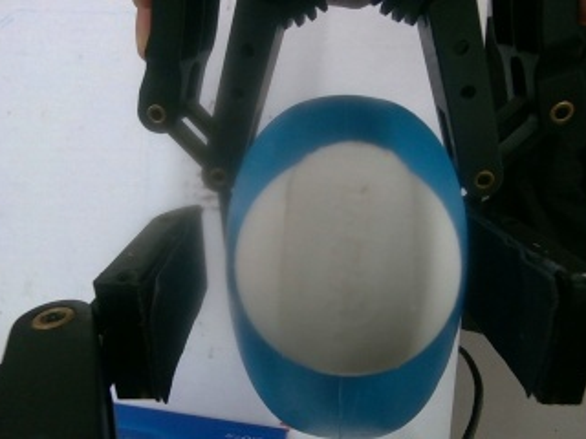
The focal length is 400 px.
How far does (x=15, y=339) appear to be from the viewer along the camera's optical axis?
7.5cm

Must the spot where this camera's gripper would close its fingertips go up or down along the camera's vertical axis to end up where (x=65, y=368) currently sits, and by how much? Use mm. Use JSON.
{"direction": "down", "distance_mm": 18}

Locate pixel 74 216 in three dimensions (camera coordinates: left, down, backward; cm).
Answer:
(21.3, -0.3, -38.5)

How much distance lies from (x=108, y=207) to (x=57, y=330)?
332mm

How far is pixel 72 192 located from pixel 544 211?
0.506 metres

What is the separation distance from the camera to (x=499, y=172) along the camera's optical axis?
3.34 inches

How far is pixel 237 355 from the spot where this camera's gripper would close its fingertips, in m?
0.285

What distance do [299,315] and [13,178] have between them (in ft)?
1.460

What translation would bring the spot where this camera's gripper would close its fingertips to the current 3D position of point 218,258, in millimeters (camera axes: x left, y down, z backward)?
(78, 29, -256)

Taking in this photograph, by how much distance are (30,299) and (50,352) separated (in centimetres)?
38.3

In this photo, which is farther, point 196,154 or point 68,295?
point 68,295

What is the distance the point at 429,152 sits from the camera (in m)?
0.077

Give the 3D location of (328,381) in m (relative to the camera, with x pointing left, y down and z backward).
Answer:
(-0.006, 0.028, -0.068)

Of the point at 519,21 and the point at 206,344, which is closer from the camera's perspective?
the point at 519,21

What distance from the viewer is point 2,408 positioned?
0.197 feet

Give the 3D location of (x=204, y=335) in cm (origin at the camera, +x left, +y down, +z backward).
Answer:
(8.3, 10.8, -36.9)

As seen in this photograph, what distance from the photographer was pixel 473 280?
107mm

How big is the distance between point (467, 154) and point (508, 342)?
0.154ft

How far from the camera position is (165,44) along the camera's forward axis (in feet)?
0.255

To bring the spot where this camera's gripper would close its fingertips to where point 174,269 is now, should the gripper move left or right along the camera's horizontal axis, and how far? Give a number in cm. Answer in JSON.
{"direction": "left", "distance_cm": 3.9}

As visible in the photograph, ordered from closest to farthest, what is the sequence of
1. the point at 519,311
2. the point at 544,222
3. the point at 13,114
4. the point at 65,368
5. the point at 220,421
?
the point at 65,368 < the point at 519,311 < the point at 220,421 < the point at 13,114 < the point at 544,222

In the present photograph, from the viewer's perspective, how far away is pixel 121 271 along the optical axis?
86 mm

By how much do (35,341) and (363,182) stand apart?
0.231ft

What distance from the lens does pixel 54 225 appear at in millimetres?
386

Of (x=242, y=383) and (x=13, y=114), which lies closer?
(x=242, y=383)

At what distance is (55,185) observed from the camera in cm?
38.7

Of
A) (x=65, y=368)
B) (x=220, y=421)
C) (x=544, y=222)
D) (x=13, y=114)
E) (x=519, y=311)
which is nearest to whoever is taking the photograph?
(x=65, y=368)
